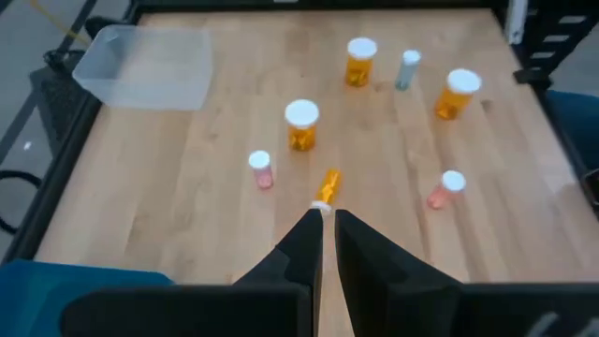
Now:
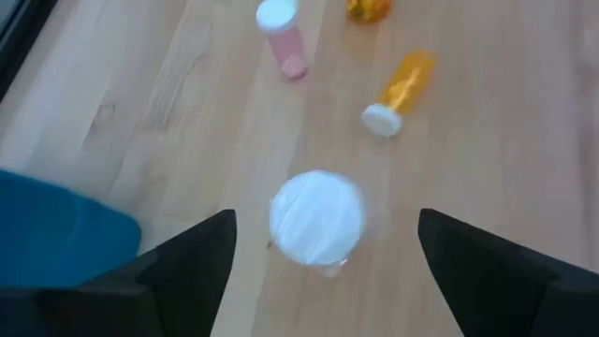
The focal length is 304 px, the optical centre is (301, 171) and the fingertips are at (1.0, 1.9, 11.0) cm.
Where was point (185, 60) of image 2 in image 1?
[191, 182]
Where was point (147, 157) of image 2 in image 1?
[179, 248]
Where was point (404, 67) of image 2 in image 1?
[328, 178]
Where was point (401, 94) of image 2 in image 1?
[328, 192]
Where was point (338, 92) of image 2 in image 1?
[293, 193]
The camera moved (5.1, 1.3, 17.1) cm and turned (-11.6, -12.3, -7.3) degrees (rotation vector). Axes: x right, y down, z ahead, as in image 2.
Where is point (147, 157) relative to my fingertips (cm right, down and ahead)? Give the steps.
In image 1: (179, 248)
Lens distortion: small
Without the rotation = (179, 248) rotated by (11.6, 12.3, 7.3) degrees = (248, 171)
Shift in x = 248 − 147 = 101 px
Pixels from centre = 248 − 301 = -53 px
Depth = (focal length × move right − pixels from centre × move ahead) ÷ shift = (304 × 5.1 − (-53) × 17.1) ÷ 101 = (1550.4 − (-906.3)) ÷ 101 = 2456.7 ÷ 101 = 24.3 cm
Right of the camera = (x − centre x) × depth ÷ focal length = (147 − 301) × 24.3 ÷ 304 = -12.3 cm
Down from the camera = (y − centre y) × depth ÷ focal length = (157 − 171) × 24.3 ÷ 304 = -1.1 cm
From the fingertips = (right, down, depth) − fingertips = (-12.3, -1.1, 24.3) − (1.0, 1.9, 11.0) = (-13.3, -3.0, 13.3) cm
If I closed now, would that point be between the fingertips? no
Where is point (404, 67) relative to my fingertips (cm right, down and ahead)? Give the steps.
In image 1: (328, 178)
Lens distortion: small
Without the rotation = (328, 178) rotated by (11.6, 12.3, 7.3) degrees = (400, 123)
Shift in y = 123 − 67 = 56 px
Pixels from centre = 123 − 171 = -48 px
Depth = (focal length × move down − pixels from centre × move ahead) ÷ shift = (304 × 1.3 − (-48) × 17.1) ÷ 56 = (395.2 − (-820.8)) ÷ 56 = 1216 ÷ 56 = 21.7 cm
Right of the camera = (x − centre x) × depth ÷ focal length = (404 − 301) × 21.7 ÷ 304 = 7.4 cm
Down from the camera = (y − centre y) × depth ÷ focal length = (67 − 171) × 21.7 ÷ 304 = -7.4 cm
From the fingertips = (right, down, depth) − fingertips = (7.4, -7.4, 21.7) − (1.0, 1.9, 11.0) = (6.4, -9.3, 10.7) cm
If I closed now, would that point be between the fingertips? no
